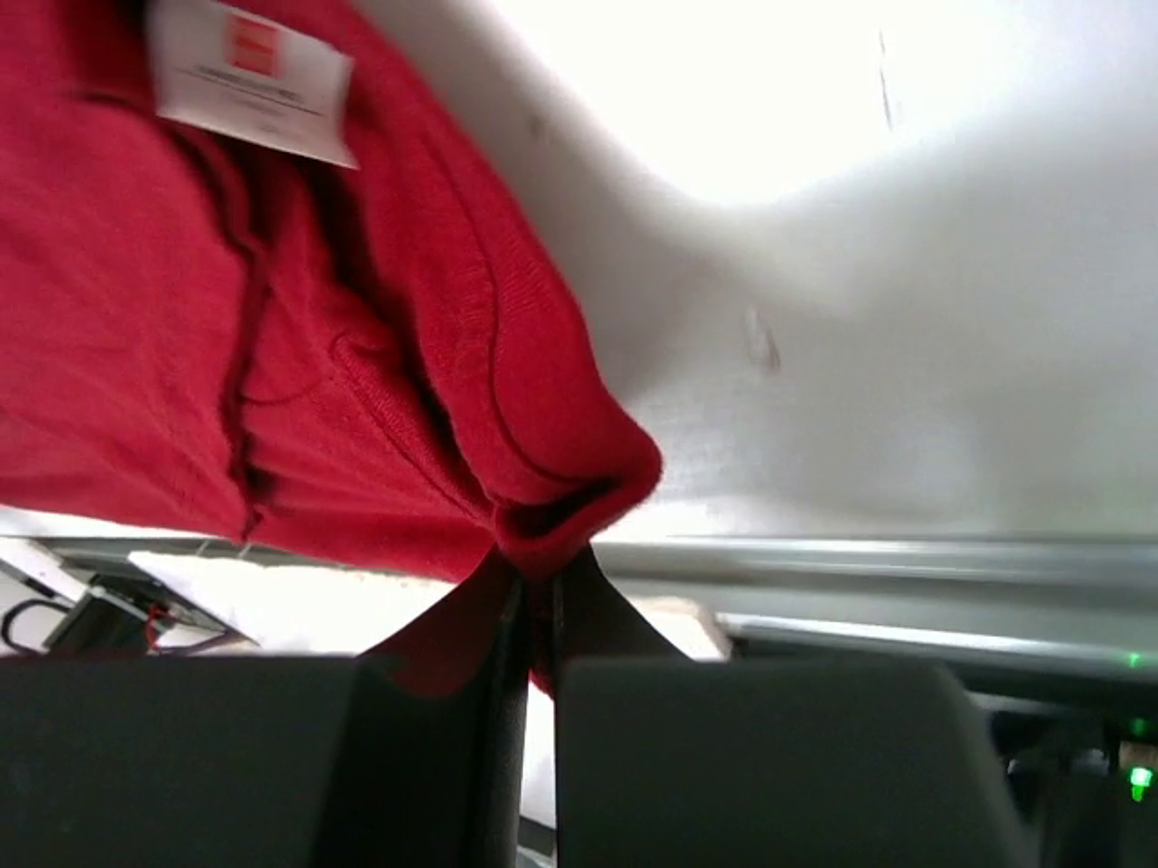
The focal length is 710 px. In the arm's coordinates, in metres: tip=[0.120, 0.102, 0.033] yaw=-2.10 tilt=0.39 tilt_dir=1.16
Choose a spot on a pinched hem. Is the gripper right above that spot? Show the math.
Pinched hem: pixel (543, 489)
Where the gripper would land: (595, 434)
Gap right in the picture ~ 0.004 m
Gap up in the picture ~ 0.029 m, ignoring height (the point only appears below the landing spot because of the viewpoint)
Picture right, in the arm's axes = (cos(yaw), sin(yaw)) = (cos(-2.10), sin(-2.10)) = (-0.505, -0.863)
Picture up, in the arm's axes = (-sin(yaw), cos(yaw)) = (0.863, -0.505)
Move = gap right * picture right + gap up * picture up = 0.004 * (-0.505, -0.863) + 0.029 * (0.863, -0.505) = (0.023, -0.018) m
Goal = tip + move = (0.120, 0.102) + (0.023, -0.018) = (0.143, 0.084) m
Distance to move = sqrt(0.023**2 + (-0.018)**2) = 0.029 m
Lined up (within 0.02 m)? 0.029 >= 0.02, so no
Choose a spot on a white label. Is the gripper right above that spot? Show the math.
White label: pixel (248, 76)
Where the gripper would land: (595, 434)
Gap right in the picture ~ -0.051 m
Gap up in the picture ~ 0.079 m
Picture right, in the arm's axes = (cos(yaw), sin(yaw)) = (cos(-2.10), sin(-2.10)) = (-0.505, -0.863)
Picture up, in the arm's axes = (-sin(yaw), cos(yaw)) = (0.863, -0.505)
Move = gap right * picture right + gap up * picture up = -0.051 * (-0.505, -0.863) + 0.079 * (0.863, -0.505) = (0.094, 0.004) m
Goal = tip + move = (0.120, 0.102) + (0.094, 0.004) = (0.214, 0.106) m
Distance to move = sqrt(0.094**2 + 0.004**2) = 0.094 m
Lined up (within 0.02 m)? 0.094 >= 0.02, so no
